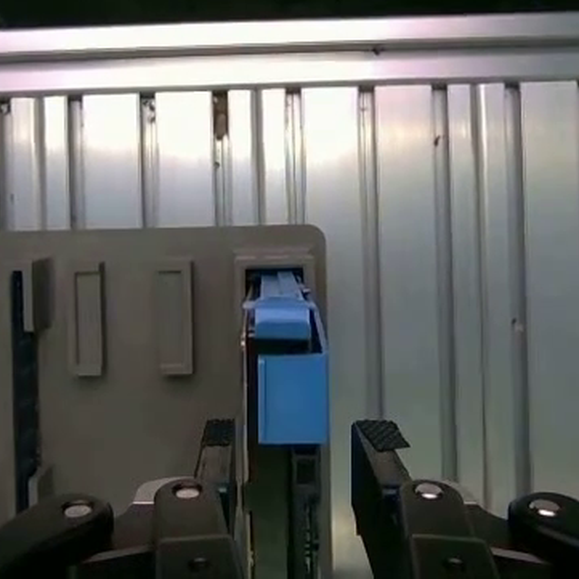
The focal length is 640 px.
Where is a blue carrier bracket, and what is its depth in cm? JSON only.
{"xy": [287, 334], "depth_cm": 18.3}
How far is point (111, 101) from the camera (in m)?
0.348
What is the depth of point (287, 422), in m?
0.185
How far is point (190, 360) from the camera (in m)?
0.326
